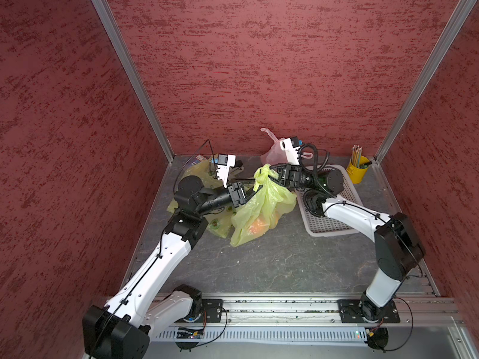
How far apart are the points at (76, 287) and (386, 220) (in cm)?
88.7
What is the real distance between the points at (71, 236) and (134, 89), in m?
0.623
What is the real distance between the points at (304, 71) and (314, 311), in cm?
91.6
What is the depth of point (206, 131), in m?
1.138
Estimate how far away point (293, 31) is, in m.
0.777
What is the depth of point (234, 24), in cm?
76.0
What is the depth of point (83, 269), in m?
0.674
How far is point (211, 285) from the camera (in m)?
0.812
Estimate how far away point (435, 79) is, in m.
0.866
